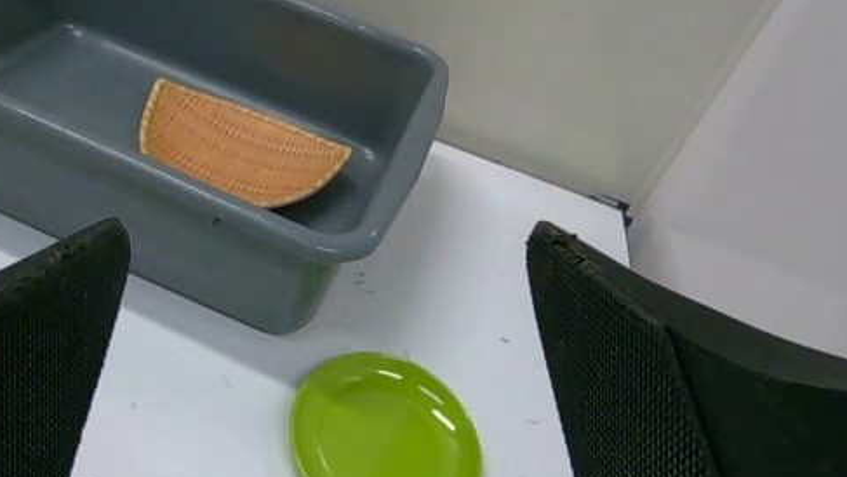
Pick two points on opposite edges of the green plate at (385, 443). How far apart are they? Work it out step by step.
Real span: about 14.4 cm
Edges: (294, 447), (479, 447)
Span in the image = 479 - 294 = 185 px
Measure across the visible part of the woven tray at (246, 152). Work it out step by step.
Real span: about 19.7 cm
Edges: (144, 112), (323, 184)
Span in the image = sqrt((323 - 144)^2 + (184 - 112)^2) = 193 px
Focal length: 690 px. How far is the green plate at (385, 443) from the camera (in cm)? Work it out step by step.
Depth = focal length * real span / span in the image = 690 * 14.4 / 185 = 53.7 cm
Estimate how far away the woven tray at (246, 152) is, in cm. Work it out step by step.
Depth = focal length * real span / span in the image = 690 * 19.7 / 193 = 70.4 cm
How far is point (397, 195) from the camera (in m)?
0.53
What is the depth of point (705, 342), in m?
0.08
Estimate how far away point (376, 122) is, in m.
0.80
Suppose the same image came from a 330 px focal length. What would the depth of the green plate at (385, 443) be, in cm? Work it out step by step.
Depth = focal length * real span / span in the image = 330 * 14.4 / 185 = 25.7 cm
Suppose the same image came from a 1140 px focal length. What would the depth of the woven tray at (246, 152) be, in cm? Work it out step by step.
Depth = focal length * real span / span in the image = 1140 * 19.7 / 193 = 116.4 cm
